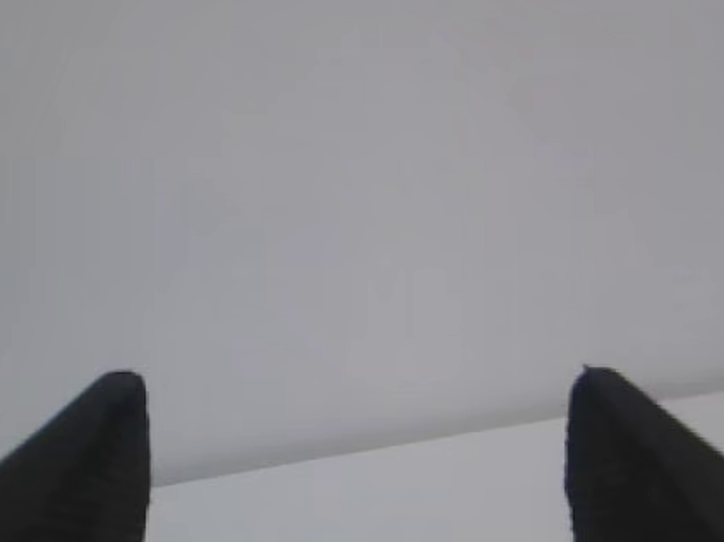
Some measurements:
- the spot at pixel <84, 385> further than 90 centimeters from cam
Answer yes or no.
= No
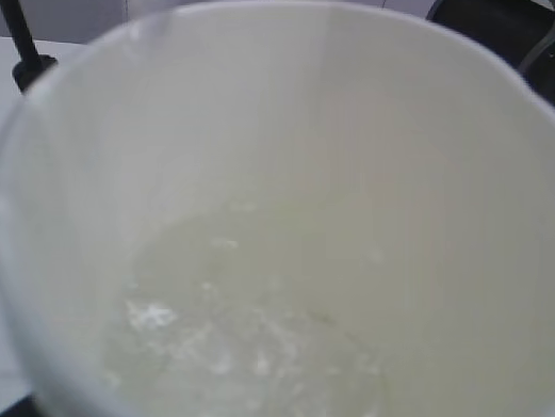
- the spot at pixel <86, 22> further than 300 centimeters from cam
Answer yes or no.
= No
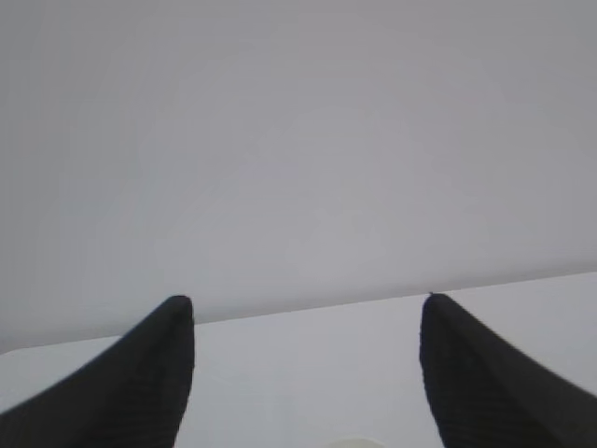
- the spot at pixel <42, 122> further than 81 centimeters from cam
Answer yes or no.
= No
